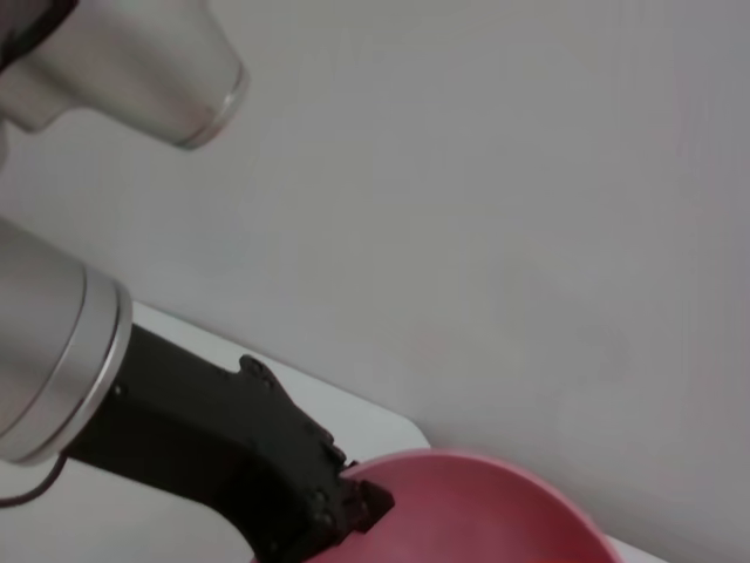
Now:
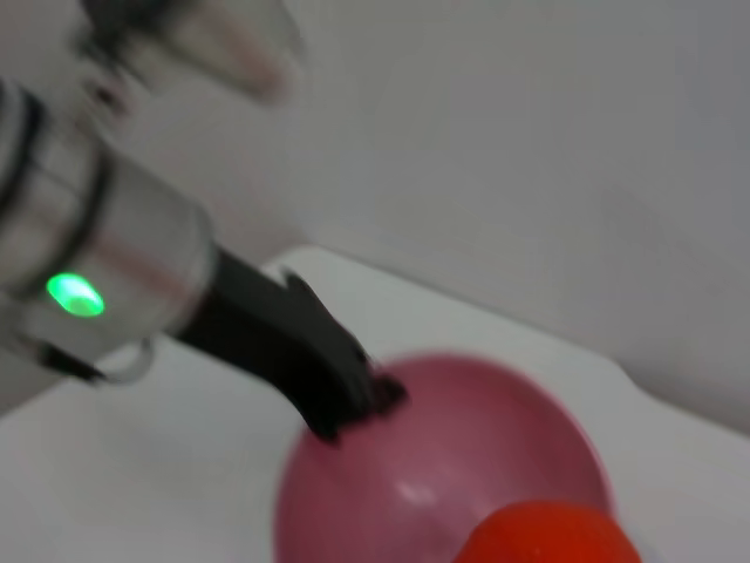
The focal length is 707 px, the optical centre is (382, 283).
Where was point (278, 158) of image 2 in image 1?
[96, 221]
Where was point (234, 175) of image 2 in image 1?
[47, 232]
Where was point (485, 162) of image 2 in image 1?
[305, 248]
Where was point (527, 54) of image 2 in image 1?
[344, 157]
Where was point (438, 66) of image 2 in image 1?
[262, 155]
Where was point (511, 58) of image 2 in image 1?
[329, 157]
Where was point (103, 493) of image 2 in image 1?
out of view
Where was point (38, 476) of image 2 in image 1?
out of view
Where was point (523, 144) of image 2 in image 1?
[339, 236]
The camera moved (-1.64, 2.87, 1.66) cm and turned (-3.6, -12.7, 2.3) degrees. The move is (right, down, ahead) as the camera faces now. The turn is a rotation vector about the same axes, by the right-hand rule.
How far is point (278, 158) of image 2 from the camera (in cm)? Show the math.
In image 1: (96, 221)
Lens distortion: small
With the camera's turn undone = (96, 221) rotated by (3.6, 12.7, -2.3) degrees = (262, 189)
Parallax in y = 189 - 158 = 31 px
Pixels from centre = 189 - 283 = -94 px
Depth = (focal length * move down - pixels from centre * move ahead) / parallax = (707 * 2.87 - (-94) * 1.66) / 31 = (2029.09 - (-156.04)) / 31 = 2185.13 / 31 = 70.5 cm
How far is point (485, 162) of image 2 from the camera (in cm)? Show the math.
In image 1: (305, 248)
Lens distortion: small
With the camera's turn undone = (305, 248) rotated by (3.6, 12.7, -2.3) degrees = (460, 203)
Parallax in y = 203 - 162 = 41 px
Pixels from centre = 203 - 283 = -80 px
Depth = (focal length * move down - pixels from centre * move ahead) / parallax = (707 * 2.87 - (-80) * 1.66) / 41 = (2029.09 - (-132.8)) / 41 = 2161.89 / 41 = 52.7 cm
